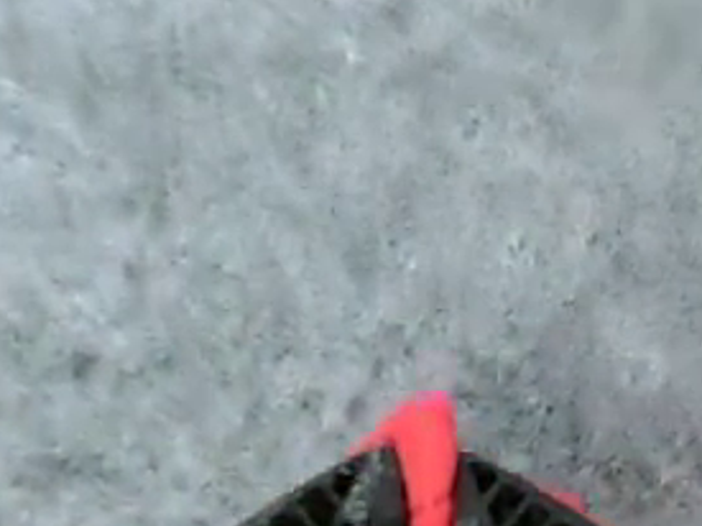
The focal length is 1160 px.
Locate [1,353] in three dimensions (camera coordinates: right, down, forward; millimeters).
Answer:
(-43, 11, 151)

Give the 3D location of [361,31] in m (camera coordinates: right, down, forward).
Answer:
(0.001, -0.031, 0.159)

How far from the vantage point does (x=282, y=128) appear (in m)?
0.16

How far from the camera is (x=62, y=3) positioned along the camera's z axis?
0.16 meters

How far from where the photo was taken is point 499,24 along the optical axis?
0.527 ft

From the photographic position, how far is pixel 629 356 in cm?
15.8

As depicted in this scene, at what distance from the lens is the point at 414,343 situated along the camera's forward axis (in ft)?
0.51

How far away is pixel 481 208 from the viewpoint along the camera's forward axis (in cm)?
15.8

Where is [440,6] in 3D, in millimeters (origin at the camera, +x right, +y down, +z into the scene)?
(12, -35, 160)

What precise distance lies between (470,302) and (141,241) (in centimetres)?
4.4

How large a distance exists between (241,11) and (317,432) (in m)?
0.06

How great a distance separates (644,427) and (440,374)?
0.03 metres

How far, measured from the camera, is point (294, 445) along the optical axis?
0.15 meters

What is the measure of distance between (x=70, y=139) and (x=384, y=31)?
4.4 centimetres

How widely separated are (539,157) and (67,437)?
72 mm

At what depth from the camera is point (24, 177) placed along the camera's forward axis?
15.3 centimetres

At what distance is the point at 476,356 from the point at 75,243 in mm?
54

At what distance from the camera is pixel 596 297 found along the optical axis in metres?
0.16
